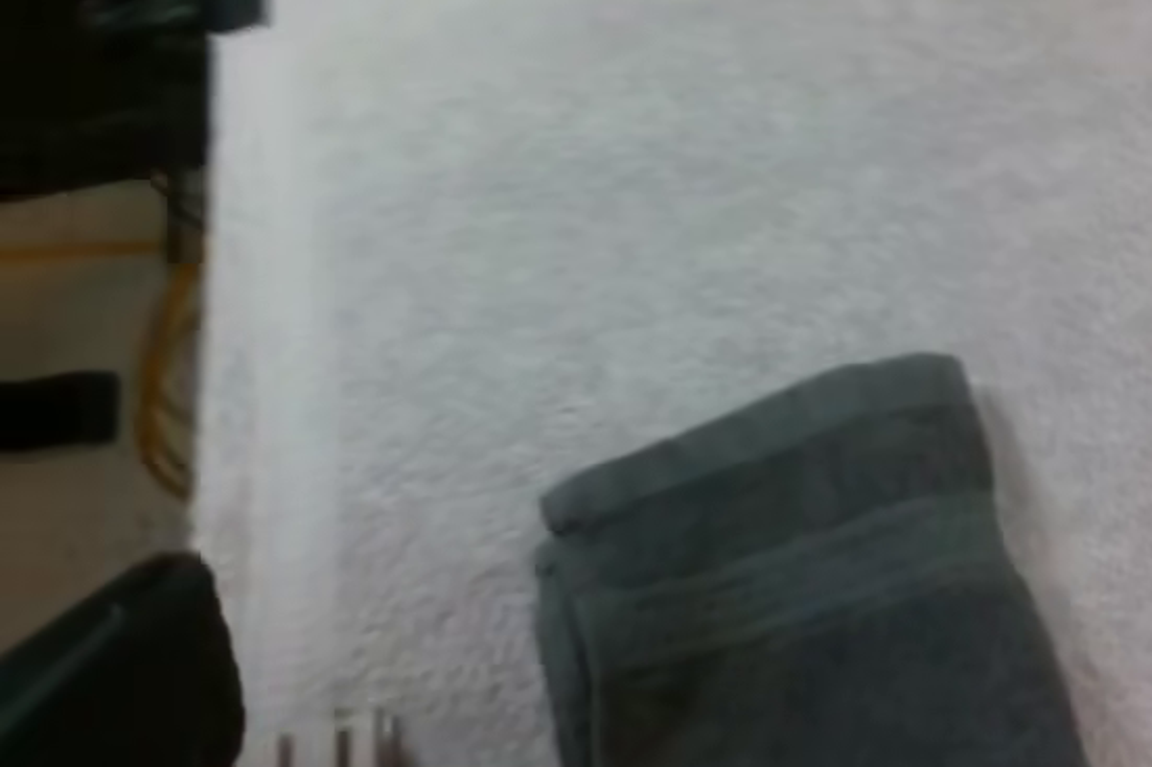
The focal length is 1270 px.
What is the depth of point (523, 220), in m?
0.472
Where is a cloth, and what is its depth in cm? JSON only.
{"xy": [787, 609], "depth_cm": 37.0}
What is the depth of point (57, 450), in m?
1.400
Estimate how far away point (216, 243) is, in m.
0.496
